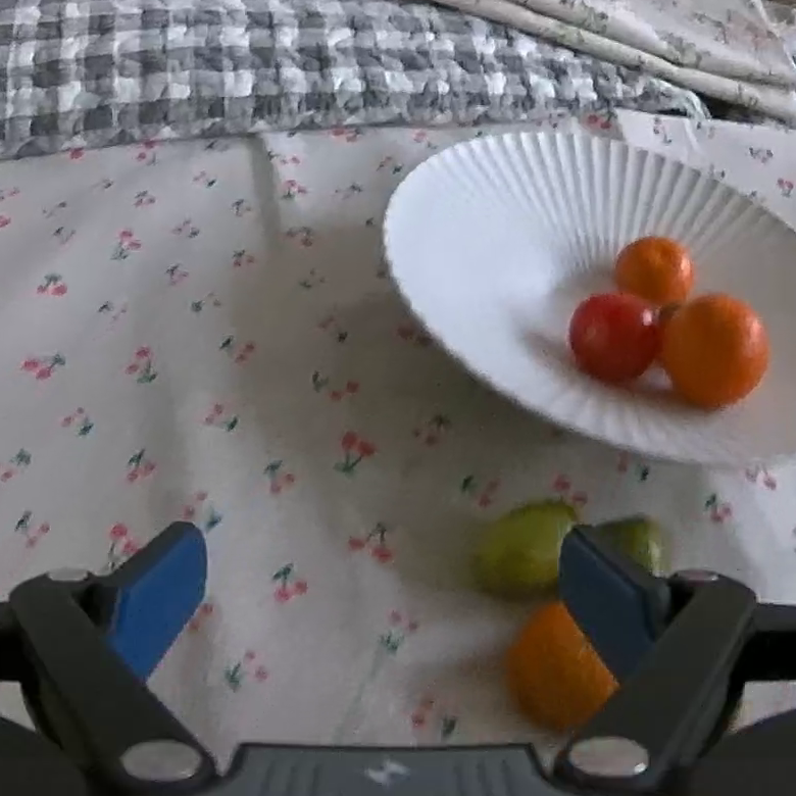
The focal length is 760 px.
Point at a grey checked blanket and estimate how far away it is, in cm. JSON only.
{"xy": [109, 18], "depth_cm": 39.4}
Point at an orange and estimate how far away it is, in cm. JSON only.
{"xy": [552, 666], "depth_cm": 19.0}
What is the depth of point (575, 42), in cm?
46.2
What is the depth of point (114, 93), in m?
0.381
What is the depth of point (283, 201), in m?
0.362
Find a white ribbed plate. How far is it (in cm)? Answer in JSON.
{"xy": [495, 203], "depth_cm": 34.0}
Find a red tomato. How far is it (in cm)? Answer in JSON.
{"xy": [614, 335], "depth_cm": 27.7}
